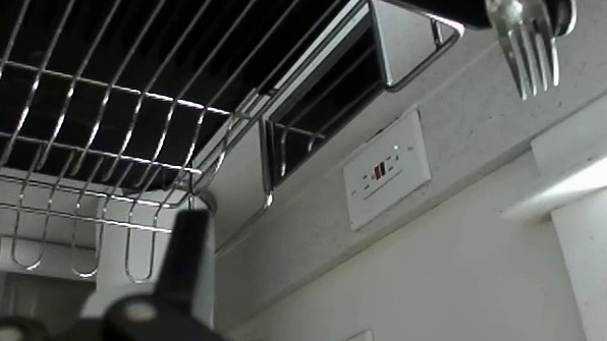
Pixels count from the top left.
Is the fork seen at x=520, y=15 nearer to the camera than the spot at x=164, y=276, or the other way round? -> The spot at x=164, y=276 is in front.
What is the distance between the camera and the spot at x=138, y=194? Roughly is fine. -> About 27 inches from the camera.
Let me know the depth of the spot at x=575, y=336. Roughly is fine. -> It's roughly 22 inches from the lens.
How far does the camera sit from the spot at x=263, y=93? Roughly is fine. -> Depth: 22 inches.
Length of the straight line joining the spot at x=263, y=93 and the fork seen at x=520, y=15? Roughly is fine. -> roughly 11 inches
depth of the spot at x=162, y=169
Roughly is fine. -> That's 26 inches.
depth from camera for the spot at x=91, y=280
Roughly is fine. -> 38 inches from the camera.
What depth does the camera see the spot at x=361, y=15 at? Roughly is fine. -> That's 19 inches.
